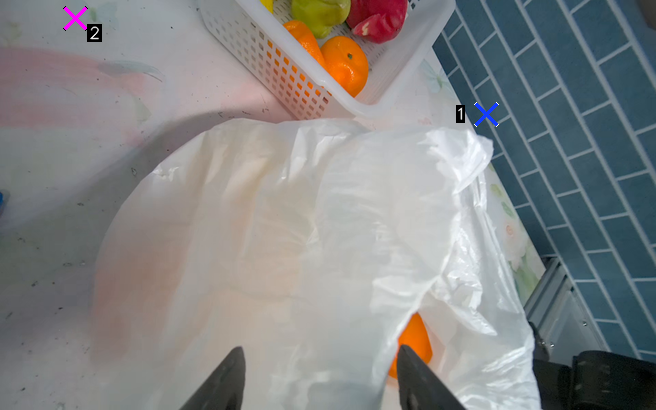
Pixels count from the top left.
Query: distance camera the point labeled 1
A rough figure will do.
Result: 21 in
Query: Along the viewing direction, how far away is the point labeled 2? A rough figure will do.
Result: 9 in
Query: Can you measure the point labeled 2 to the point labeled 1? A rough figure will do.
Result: 27 in
